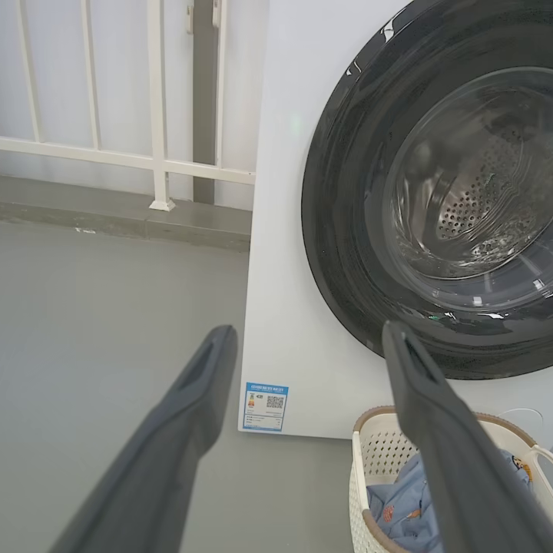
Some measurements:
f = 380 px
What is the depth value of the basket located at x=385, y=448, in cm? 57.7 centimeters
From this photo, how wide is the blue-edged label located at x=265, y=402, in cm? 6.0 centimeters
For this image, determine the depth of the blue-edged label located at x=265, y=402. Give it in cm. 57.0 centimeters
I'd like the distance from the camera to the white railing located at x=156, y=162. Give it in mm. 1073 millimeters
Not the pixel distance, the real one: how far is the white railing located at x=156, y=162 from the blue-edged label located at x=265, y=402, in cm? 80.2 centimeters
